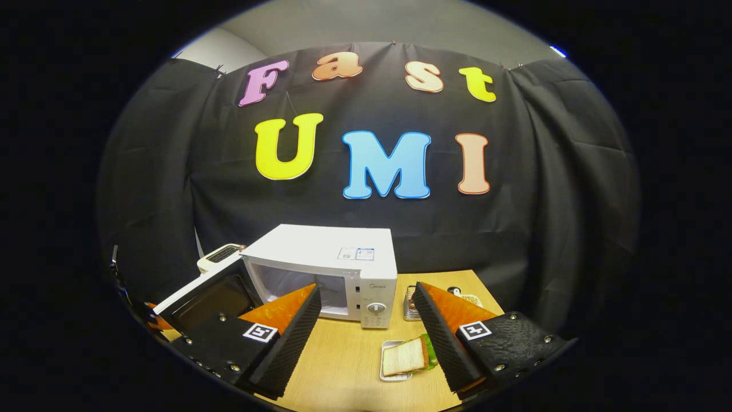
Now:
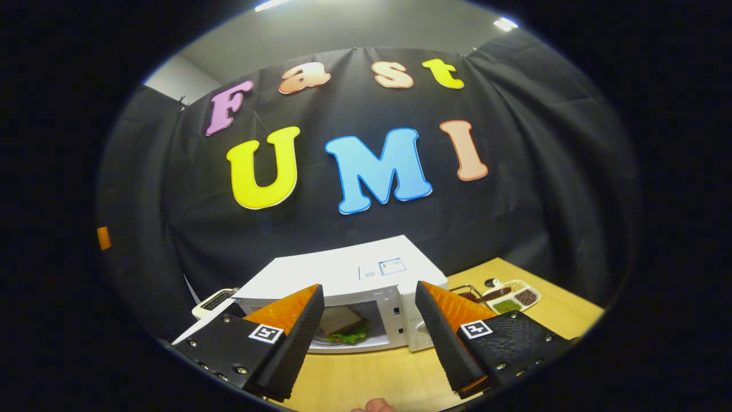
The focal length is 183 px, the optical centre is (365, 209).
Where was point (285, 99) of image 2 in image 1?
[316, 84]
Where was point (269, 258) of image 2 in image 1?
[276, 223]
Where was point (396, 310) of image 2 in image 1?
[357, 288]
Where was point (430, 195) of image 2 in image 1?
[426, 198]
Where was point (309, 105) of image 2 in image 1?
[336, 94]
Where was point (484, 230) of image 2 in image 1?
[467, 241]
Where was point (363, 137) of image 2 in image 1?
[379, 134]
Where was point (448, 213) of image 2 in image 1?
[437, 218]
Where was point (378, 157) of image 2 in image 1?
[388, 154]
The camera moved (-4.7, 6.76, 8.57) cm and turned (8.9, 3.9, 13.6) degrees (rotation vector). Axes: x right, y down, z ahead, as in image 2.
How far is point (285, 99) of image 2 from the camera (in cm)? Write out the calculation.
Match in image 1: (316, 84)
Lens distortion: too large to triangulate
Depth ≈ 55.3 cm
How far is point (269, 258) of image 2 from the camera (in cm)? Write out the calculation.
Match in image 1: (276, 223)
Lens distortion: too large to triangulate
Depth ≈ 57.2 cm
